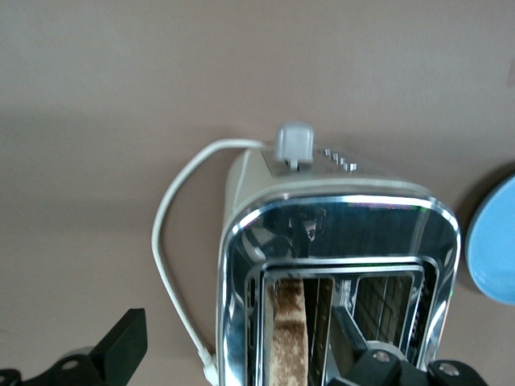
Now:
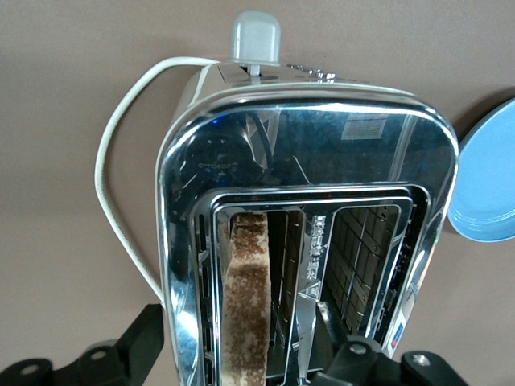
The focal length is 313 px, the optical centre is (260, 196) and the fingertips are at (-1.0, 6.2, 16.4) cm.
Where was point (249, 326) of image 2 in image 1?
[291, 371]
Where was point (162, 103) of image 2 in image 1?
[211, 176]
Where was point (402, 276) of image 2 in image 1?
[420, 335]
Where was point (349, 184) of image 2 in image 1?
[370, 256]
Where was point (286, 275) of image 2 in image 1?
[318, 330]
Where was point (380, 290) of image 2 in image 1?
[401, 346]
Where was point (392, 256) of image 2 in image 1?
[410, 315]
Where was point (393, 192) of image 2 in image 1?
[406, 263]
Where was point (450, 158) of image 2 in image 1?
[451, 237]
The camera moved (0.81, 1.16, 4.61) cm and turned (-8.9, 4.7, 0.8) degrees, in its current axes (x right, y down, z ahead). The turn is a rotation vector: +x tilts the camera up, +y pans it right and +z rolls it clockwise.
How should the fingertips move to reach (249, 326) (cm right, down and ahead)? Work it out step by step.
Match in image 1: (291, 371)
Lens distortion: small
With the camera's turn undone = (291, 371) rotated by (8.9, -4.7, -0.8) degrees = (266, 311)
Shift in x = 266 - 249 = 17 px
Pixels from centre = 266 - 260 = 6 px
Depth = (focal length * move right - pixels from centre * move ahead) / shift = (313 * 0.81 - 6 * 4.61) / 17 = (253.53 - 27.66) / 17 = 225.87 / 17 = 13.3 cm
Right of the camera = (x - centre x) * depth / focal length = (249 - 260) * 13.3 / 313 = -0.5 cm
Down from the camera = (y - centre y) * depth / focal length = (326 - 196) * 13.3 / 313 = 5.5 cm
Offset = (right, down, depth) - fingertips = (-0.5, 5.5, 13.3) - (-1.0, 6.2, 16.4) = (0.5, -0.7, -3.1) cm
Between the fingers? maybe
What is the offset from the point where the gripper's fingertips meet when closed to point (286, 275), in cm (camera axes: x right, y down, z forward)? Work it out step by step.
Match in image 1: (318, 330)
Lens distortion: small
With the camera's turn undone = (318, 330) rotated by (8.9, -4.7, -0.8) degrees = (291, 274)
Shift in x = 291 - 286 = 5 px, too small to triangulate
Depth by eye ~ 17.9 cm
Right of the camera = (x - centre x) * depth / focal length = (286 - 260) * 17.9 / 313 = 1.5 cm
Down from the camera = (y - centre y) * depth / focal length = (275 - 196) * 17.9 / 313 = 4.5 cm
Offset = (right, down, depth) - fingertips = (1.5, 4.5, 17.9) - (-1.0, 6.2, 16.4) = (2.5, -1.7, 1.5) cm
Between the fingers? no
